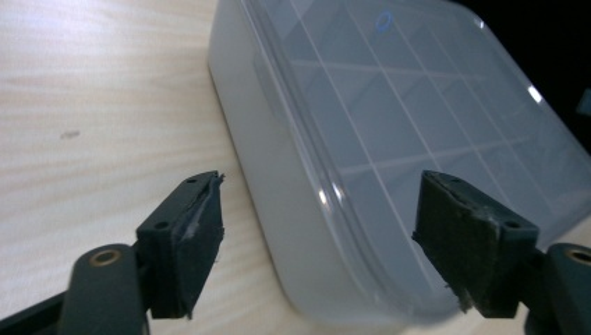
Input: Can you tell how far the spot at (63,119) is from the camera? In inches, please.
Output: 6.6
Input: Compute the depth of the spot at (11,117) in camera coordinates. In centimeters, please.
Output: 15.7
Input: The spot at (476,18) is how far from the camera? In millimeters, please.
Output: 333
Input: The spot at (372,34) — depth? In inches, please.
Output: 10.1
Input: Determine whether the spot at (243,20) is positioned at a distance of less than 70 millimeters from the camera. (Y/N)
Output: N
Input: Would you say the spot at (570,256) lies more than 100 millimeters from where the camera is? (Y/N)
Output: N
